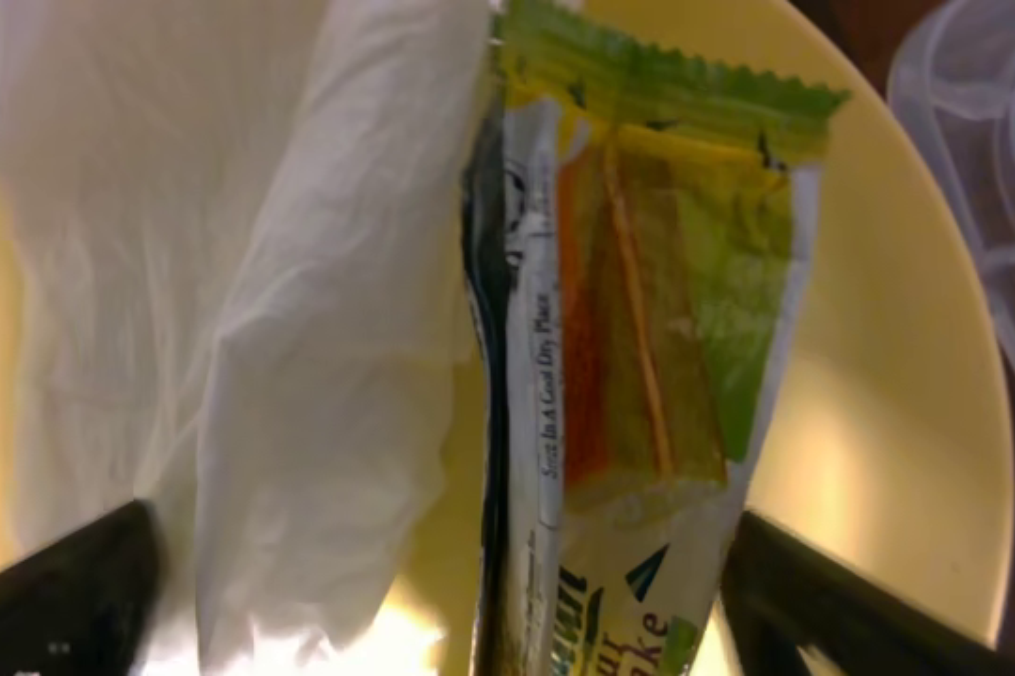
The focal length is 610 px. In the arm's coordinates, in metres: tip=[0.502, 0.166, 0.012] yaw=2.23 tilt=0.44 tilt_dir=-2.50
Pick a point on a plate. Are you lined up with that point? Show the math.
Plate: pixel (886, 378)
Spot straight below the gripper: (427, 541)
Gap right in the picture ≈ 0.078 m
Gap up in the picture ≈ 0.028 m
Picture right, in the arm's axes = (cos(yaw), sin(yaw)) = (cos(2.23), sin(2.23)) = (-0.612, 0.790)
Picture up, in the arm's axes = (-sin(yaw), cos(yaw)) = (-0.790, -0.612)
Move = gap right * picture right + gap up * picture up = 0.078 * (-0.612, 0.790) + 0.028 * (-0.790, -0.612) = (-0.070, 0.044) m
Target = tip + move = (0.502, 0.166) + (-0.070, 0.044) = (0.432, 0.210) m
Length of the move = sqrt((-0.070)^2 + 0.044^2) = 0.083 m
Lined up (within 0.02 m)? 0.083 >= 0.02, so no
